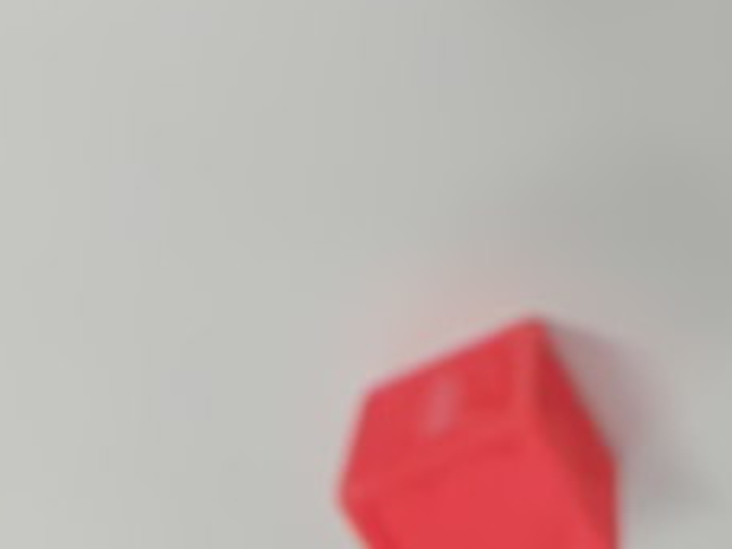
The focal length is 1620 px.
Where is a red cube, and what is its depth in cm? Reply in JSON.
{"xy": [483, 467], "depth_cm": 40.0}
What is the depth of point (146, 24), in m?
0.42
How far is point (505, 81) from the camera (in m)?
0.43
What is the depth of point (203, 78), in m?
0.43
